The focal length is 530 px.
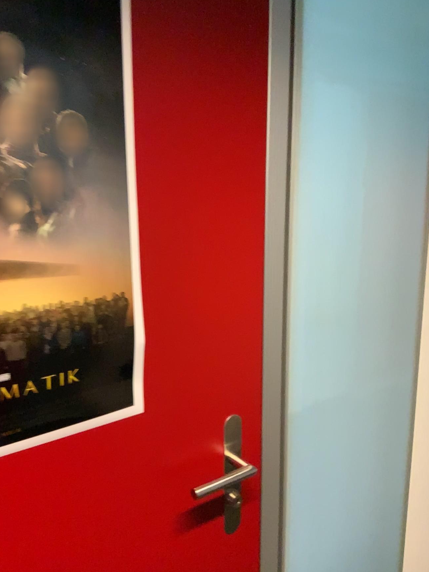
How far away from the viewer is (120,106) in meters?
0.72

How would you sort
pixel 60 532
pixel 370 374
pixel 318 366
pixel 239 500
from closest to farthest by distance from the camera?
pixel 60 532 < pixel 239 500 < pixel 318 366 < pixel 370 374

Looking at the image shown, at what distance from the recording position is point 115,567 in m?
0.85

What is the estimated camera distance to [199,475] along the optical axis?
93 cm

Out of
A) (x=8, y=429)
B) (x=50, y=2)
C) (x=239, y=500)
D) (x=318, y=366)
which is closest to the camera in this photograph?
(x=50, y=2)

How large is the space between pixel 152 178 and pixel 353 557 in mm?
1067

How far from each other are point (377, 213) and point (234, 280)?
43cm

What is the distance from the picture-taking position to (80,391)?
2.47 feet

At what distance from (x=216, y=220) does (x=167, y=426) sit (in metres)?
0.35

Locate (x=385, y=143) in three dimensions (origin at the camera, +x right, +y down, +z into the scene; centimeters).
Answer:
(37, -30, 113)

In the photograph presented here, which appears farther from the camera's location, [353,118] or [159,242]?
[353,118]

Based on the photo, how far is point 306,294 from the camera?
104 cm

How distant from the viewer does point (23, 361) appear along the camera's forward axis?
69cm

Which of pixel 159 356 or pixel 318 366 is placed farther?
pixel 318 366

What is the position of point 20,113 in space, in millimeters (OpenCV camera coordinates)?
(-233, -207, 633)

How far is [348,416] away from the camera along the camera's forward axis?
1.20 metres

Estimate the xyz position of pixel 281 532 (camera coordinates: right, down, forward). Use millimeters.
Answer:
(139, 514, 1108)

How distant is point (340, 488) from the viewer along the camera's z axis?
1224 millimetres

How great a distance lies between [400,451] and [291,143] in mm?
865

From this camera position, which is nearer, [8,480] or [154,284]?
[8,480]

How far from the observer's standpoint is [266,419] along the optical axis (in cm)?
101

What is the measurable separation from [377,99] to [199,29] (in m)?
0.47

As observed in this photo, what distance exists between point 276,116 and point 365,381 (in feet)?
2.12
